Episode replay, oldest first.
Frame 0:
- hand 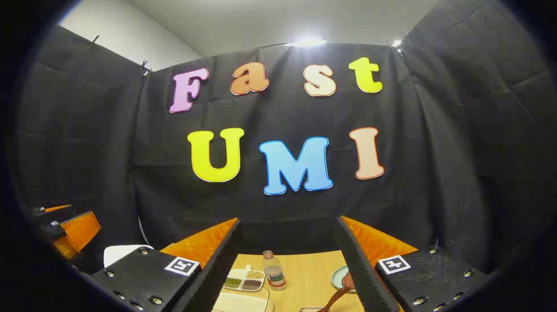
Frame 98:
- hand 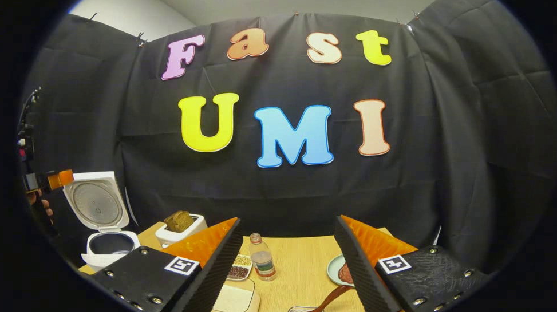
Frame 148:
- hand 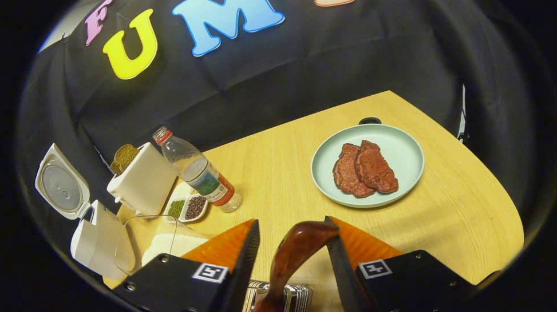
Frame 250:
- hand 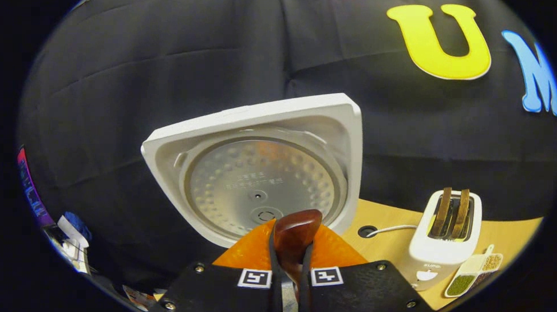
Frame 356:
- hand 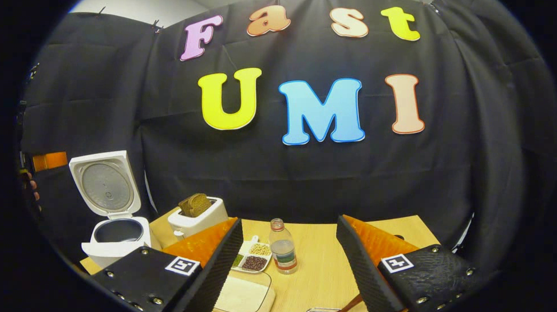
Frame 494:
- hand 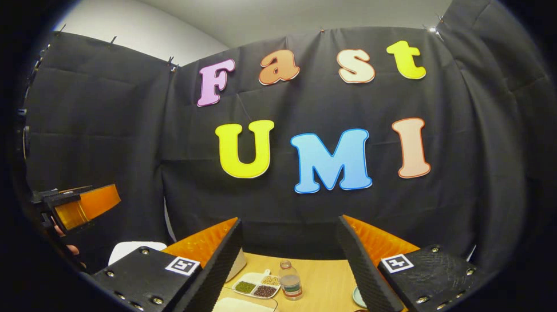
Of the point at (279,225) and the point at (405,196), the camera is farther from the point at (279,225).
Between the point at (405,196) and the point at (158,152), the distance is 138.7 cm.
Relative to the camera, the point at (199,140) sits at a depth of 98.4 cm.
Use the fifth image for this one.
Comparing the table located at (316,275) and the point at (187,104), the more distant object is the point at (187,104).
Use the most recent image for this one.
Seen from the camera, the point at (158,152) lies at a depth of 100.9 cm.
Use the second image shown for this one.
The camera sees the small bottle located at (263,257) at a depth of 42.2 cm.
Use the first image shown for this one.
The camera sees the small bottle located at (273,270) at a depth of 47.0 cm.
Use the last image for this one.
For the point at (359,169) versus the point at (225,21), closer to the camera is the point at (359,169).
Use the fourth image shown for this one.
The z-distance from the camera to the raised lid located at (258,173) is 19.0 cm.
